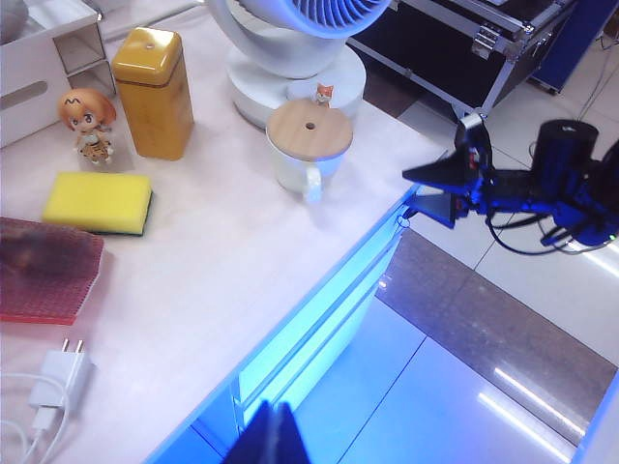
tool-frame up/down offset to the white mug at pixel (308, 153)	down: 8.4 cm
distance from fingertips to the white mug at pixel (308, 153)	42.8 cm
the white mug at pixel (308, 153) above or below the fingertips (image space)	above
